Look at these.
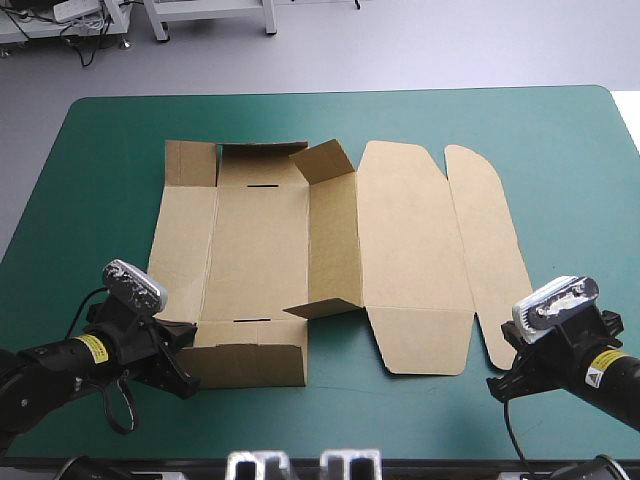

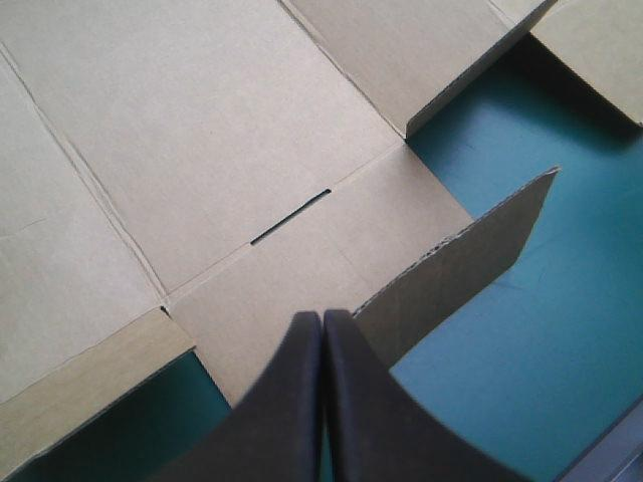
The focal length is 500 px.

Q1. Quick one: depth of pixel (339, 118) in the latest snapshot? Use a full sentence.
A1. Pixel (339, 118) in the latest snapshot has a depth from the camera of 329 mm.

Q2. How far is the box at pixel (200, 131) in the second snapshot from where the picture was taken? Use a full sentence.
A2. In camera coordinates, the box at pixel (200, 131) in the second snapshot has a depth of 322 mm.

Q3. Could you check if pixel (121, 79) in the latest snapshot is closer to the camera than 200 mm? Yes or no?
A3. no

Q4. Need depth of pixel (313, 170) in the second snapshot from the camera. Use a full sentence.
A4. The distance from the camera to pixel (313, 170) in the second snapshot is 316 mm.

